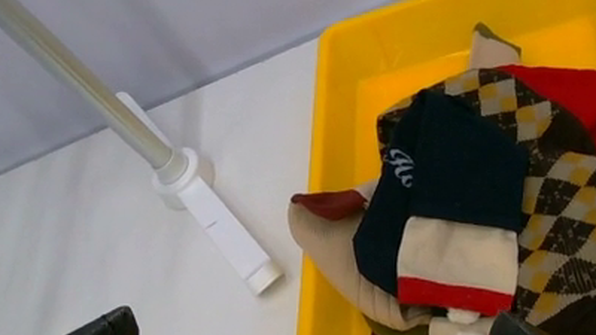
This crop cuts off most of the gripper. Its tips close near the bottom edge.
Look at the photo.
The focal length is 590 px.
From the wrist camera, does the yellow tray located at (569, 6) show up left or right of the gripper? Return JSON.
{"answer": "right"}

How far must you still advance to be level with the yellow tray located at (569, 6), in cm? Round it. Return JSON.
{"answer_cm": 38}

